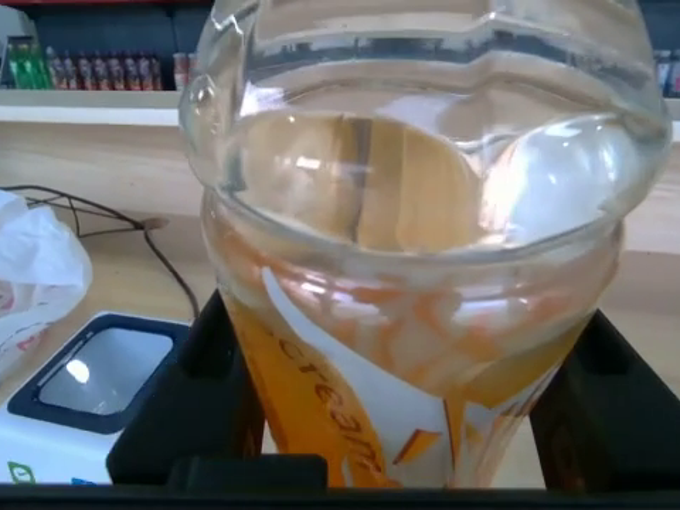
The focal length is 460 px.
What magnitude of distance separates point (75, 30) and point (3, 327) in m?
2.32

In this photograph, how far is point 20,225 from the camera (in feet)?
1.44

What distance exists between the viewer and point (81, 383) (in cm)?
30.2

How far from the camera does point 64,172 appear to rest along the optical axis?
74.0cm

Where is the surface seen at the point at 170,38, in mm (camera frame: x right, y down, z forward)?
(-780, -998, 2163)

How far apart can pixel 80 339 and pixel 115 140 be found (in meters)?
0.44

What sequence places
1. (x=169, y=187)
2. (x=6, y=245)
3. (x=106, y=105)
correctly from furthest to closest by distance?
(x=169, y=187) → (x=106, y=105) → (x=6, y=245)

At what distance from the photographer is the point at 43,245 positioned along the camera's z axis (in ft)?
1.41

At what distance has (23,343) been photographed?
0.40 meters

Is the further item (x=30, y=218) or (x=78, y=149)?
(x=78, y=149)

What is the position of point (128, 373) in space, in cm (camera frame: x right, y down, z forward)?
(-13.7, 7.7, 30.4)

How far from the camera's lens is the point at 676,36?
1.67 m

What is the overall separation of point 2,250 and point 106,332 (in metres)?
0.17

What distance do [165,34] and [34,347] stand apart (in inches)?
83.41

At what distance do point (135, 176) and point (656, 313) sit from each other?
0.69 metres

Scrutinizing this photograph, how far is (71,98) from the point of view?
0.62 m

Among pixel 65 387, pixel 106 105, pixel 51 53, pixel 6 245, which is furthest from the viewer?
pixel 51 53

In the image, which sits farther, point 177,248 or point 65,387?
point 177,248

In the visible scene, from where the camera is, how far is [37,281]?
423 mm

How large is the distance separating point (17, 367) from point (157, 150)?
360 mm

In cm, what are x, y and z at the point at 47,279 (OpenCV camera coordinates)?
(-26.1, 2.2, 42.2)

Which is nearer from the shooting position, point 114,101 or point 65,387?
point 65,387

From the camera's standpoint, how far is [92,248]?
625 mm
